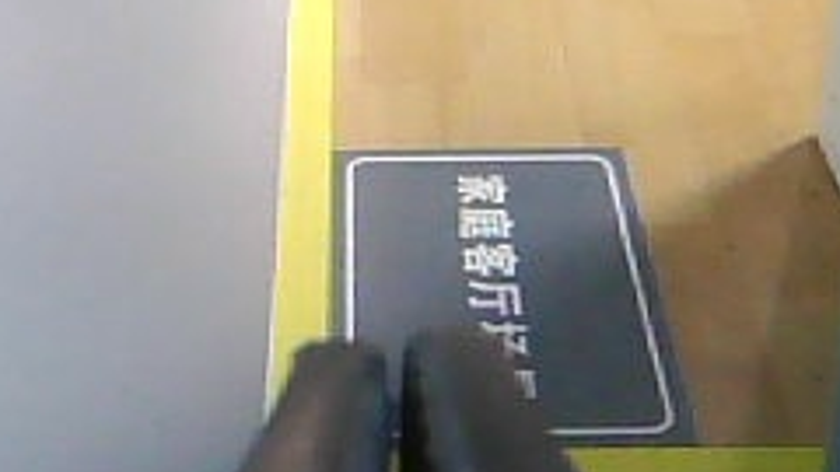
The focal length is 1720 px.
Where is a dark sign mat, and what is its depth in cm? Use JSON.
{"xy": [502, 281], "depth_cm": 158.8}
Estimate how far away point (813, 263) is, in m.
1.611
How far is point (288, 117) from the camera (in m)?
1.823
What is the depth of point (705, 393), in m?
1.456
